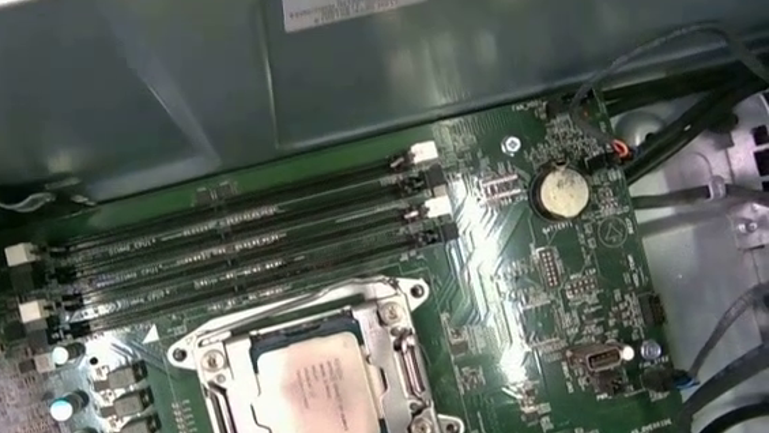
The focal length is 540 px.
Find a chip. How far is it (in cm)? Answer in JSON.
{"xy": [316, 401], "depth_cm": 20.1}
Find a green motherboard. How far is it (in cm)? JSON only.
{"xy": [506, 210], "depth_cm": 21.5}
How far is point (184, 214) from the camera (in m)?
0.204
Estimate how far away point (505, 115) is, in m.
0.216
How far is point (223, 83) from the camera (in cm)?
12.8
